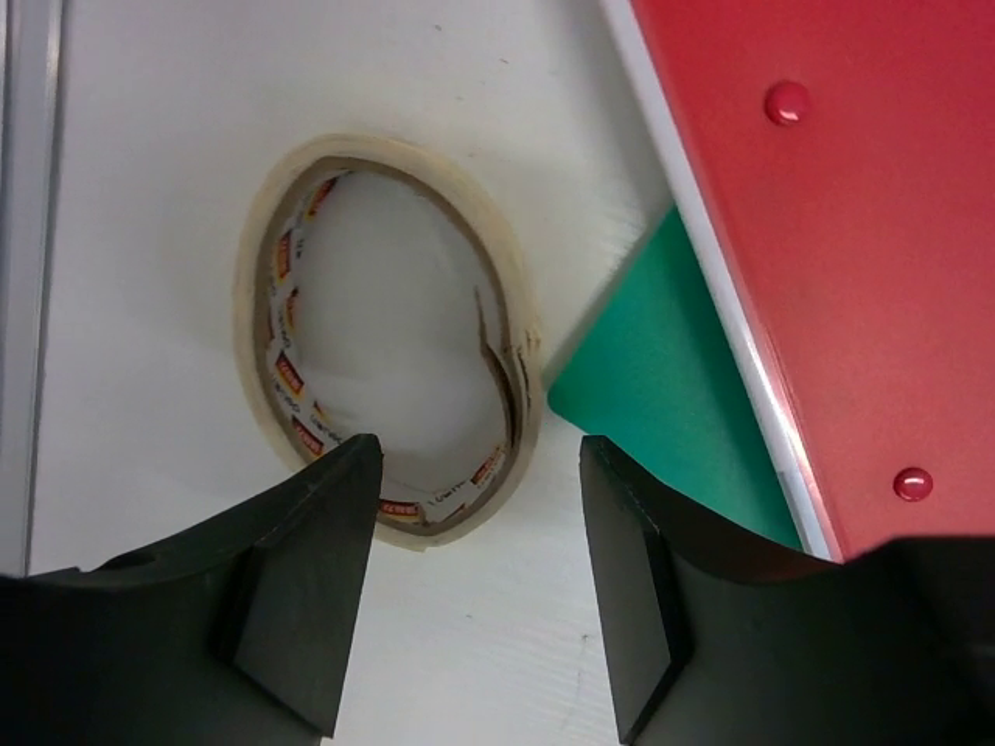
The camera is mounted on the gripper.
Does moving the tape roll at pixel [299, 187] leftward, as the camera sees it, eat into the gap between it and the red notebook at pixel [844, 177]?

no

For someone looking through this camera's viewfinder, is the tape roll at pixel [299, 187] on their left or right?

left

Swiping the red notebook at pixel [844, 177] away from the gripper: left or right, from the camera's view?

right

